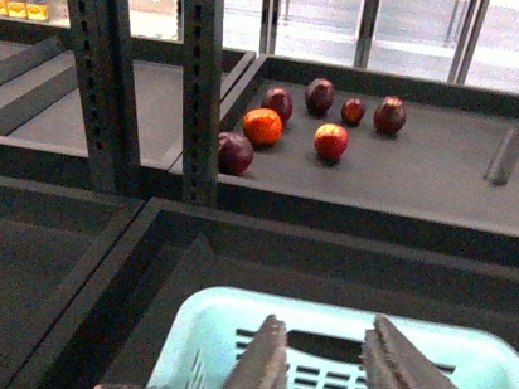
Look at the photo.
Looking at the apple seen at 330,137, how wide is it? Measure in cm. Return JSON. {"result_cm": 7.3}
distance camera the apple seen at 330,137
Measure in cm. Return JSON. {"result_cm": 107.9}
